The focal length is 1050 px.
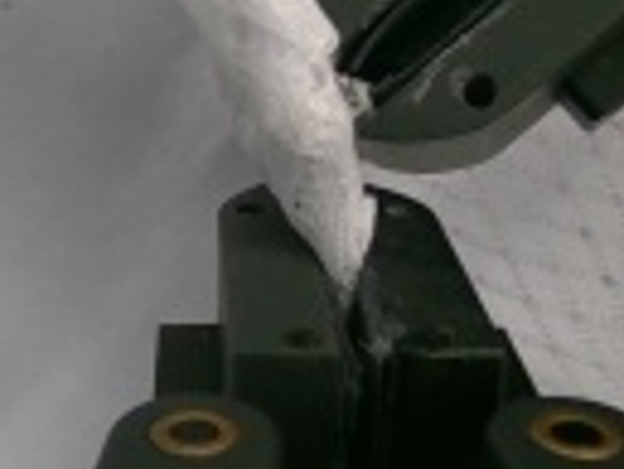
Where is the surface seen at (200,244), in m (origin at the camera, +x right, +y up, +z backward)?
(-0.015, -0.001, -0.137)

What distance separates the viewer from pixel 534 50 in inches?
3.81

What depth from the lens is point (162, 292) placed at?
0.133 meters

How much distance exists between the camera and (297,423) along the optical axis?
7.7 cm

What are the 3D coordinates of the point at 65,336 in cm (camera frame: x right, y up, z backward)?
(-3.0, -1.2, -12.6)

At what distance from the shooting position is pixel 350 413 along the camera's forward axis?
8.0 cm

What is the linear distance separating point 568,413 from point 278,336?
0.071ft

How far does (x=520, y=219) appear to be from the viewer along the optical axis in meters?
0.166

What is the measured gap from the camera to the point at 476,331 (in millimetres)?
81

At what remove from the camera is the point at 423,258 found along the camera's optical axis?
0.092m

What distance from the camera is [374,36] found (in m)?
0.100

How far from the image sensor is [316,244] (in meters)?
0.094

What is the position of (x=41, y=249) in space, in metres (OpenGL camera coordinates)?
(-0.034, -0.002, -0.128)
